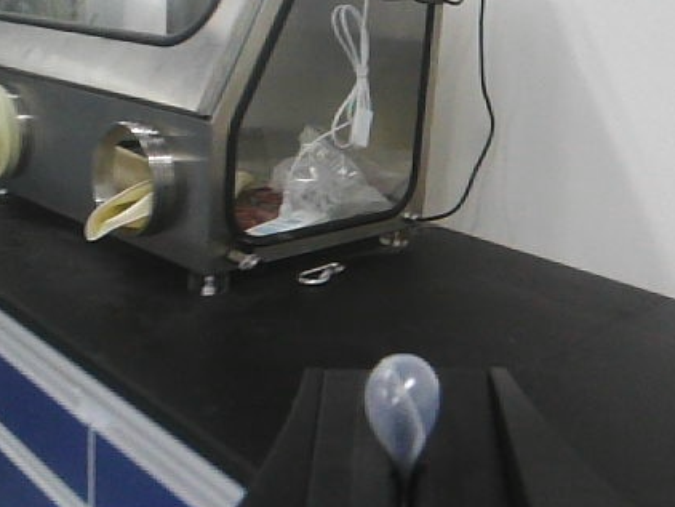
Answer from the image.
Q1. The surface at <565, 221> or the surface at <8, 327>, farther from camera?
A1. Of the surface at <565, 221> and the surface at <8, 327>, the one sitting further away is the surface at <565, 221>.

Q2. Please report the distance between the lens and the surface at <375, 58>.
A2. The photo places the surface at <375, 58> at a depth of 116.5cm.

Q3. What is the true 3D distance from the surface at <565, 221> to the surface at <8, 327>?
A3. Measured in 3D, the distance from the surface at <565, 221> to the surface at <8, 327> is 81.9cm.

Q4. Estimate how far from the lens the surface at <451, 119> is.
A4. The surface at <451, 119> lies at roughly 136.9cm from the camera.

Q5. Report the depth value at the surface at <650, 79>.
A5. The distance from the camera to the surface at <650, 79> comes out to 110.3cm.

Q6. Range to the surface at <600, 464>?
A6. The camera sees the surface at <600, 464> at a depth of 69.6cm.

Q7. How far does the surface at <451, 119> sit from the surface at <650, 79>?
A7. The estimated distance from the surface at <451, 119> to the surface at <650, 79> is 36.6cm.

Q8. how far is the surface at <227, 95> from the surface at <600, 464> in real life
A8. In the real scene, the surface at <600, 464> and the surface at <227, 95> are separated by 57.9cm, point to point.

